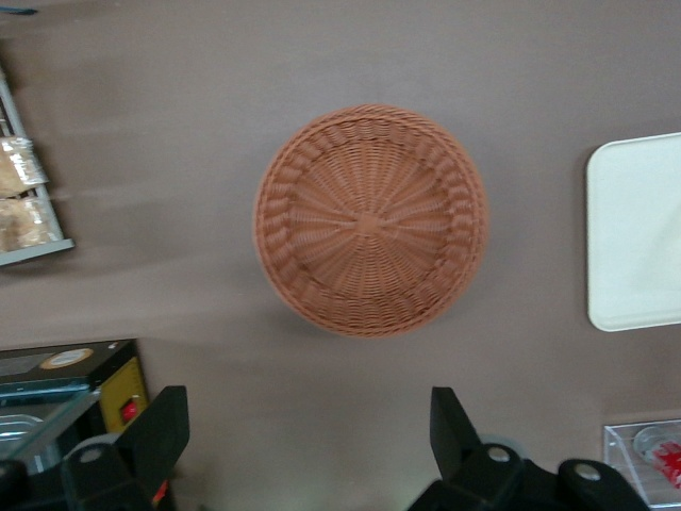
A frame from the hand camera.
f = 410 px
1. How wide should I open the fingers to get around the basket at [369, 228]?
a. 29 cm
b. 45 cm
a
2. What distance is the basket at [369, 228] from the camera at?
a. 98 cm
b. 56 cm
b
